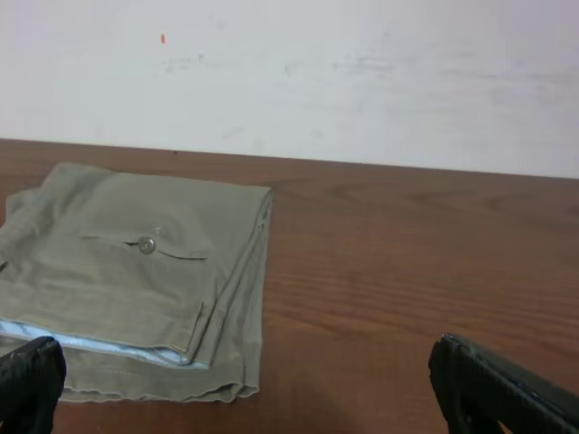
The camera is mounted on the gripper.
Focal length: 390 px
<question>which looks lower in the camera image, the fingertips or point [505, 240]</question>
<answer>In the camera image, the fingertips appear lower than point [505, 240].</answer>
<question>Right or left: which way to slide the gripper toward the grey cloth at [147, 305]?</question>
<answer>Pretty sure it's left.</answer>
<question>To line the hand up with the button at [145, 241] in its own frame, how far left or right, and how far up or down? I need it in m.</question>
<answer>It's 0.10 m left and 0.11 m down.</answer>
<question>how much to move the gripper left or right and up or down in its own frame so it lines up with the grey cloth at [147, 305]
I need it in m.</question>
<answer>Go 0.08 m left and 0.12 m down.</answer>
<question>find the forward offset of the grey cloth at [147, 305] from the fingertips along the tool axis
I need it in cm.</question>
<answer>I'd say 17 cm.</answer>
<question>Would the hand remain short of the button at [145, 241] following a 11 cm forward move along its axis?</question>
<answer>yes</answer>
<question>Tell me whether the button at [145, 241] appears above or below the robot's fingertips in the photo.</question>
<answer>The button at [145, 241] appears above the robot's fingertips in the photo.</answer>
